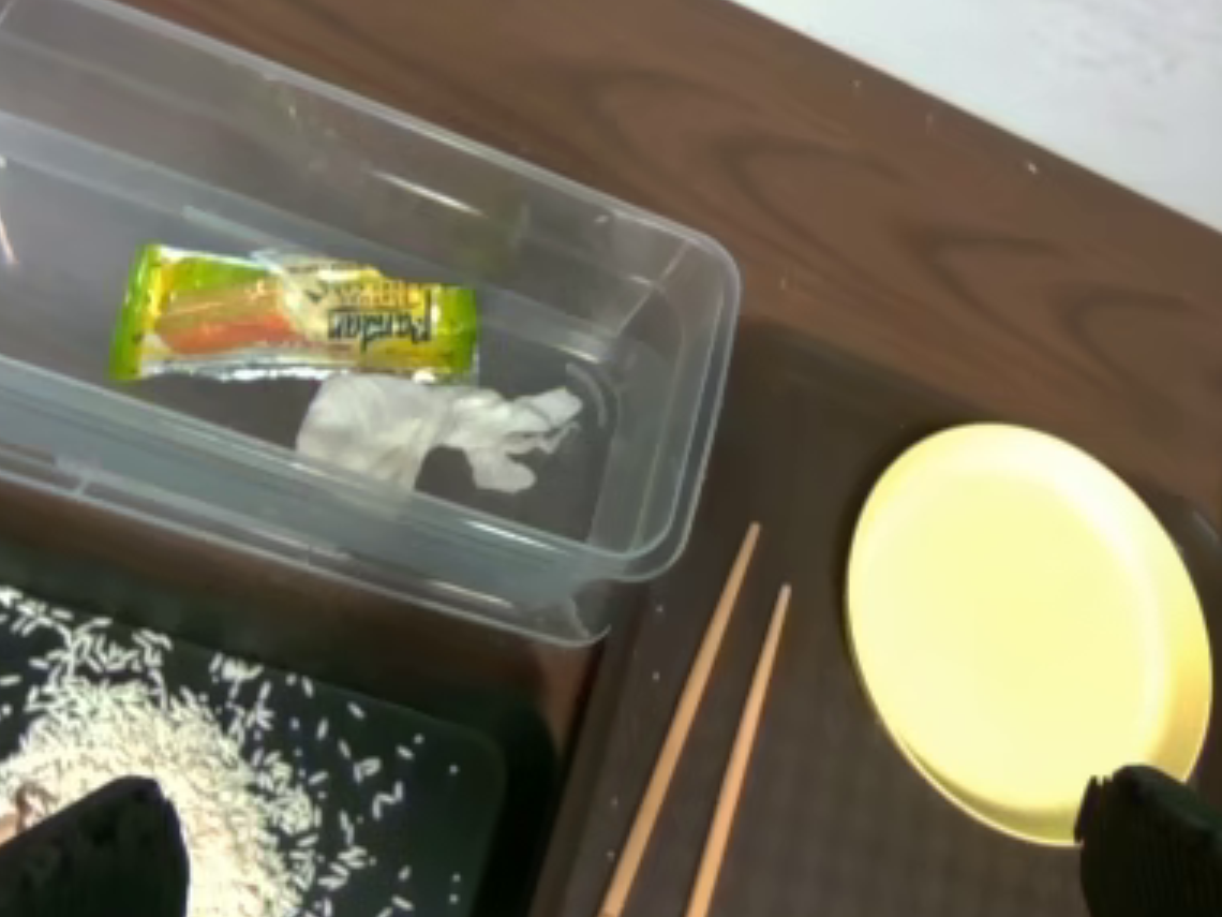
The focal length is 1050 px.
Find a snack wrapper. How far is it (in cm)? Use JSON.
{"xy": [236, 316], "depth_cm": 40.2}
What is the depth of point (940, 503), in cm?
48.5
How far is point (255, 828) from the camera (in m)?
0.36
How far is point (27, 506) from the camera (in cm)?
37.2
